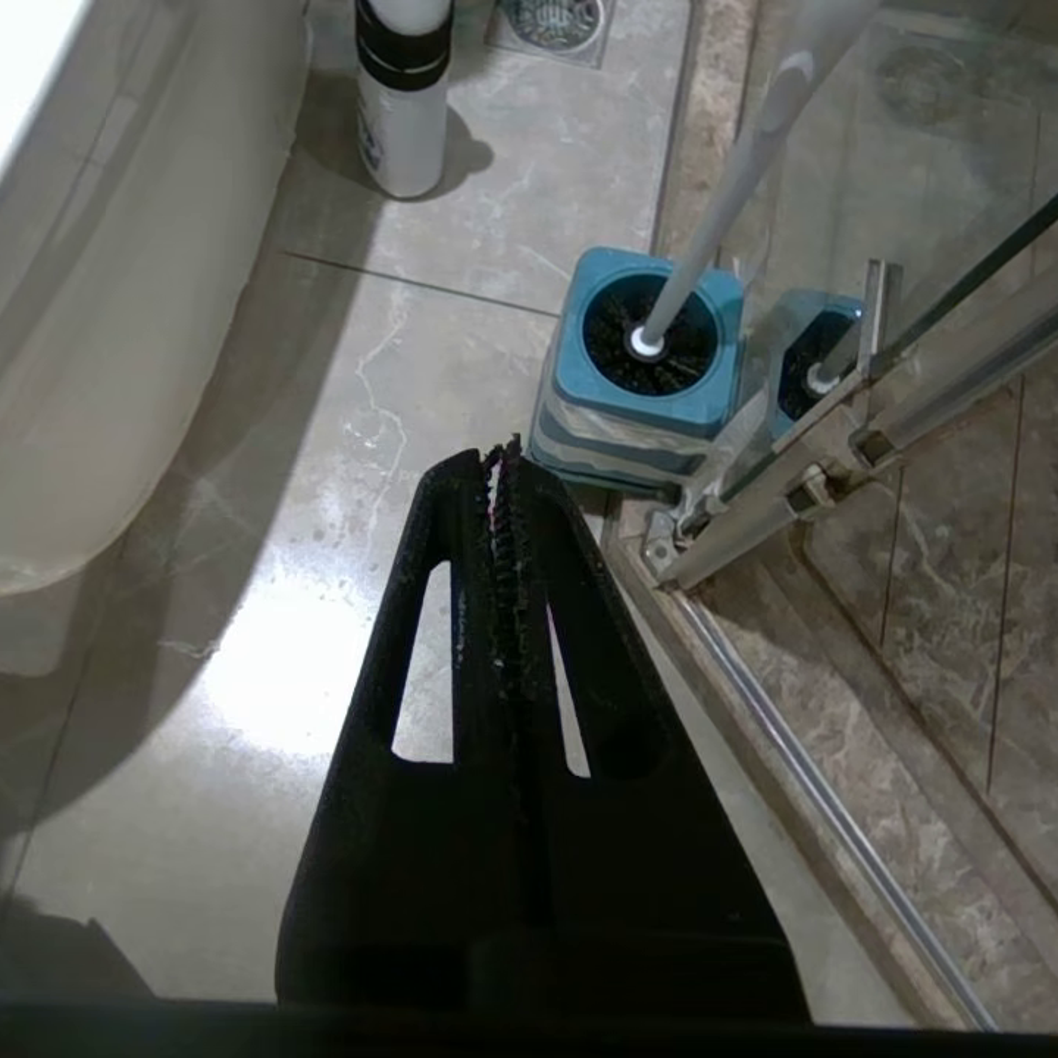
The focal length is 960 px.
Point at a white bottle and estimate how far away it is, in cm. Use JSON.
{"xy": [404, 90], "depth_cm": 61.4}
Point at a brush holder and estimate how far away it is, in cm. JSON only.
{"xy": [648, 351], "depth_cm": 53.5}
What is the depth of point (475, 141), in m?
0.743
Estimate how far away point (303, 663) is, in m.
0.633
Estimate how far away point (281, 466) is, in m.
0.669
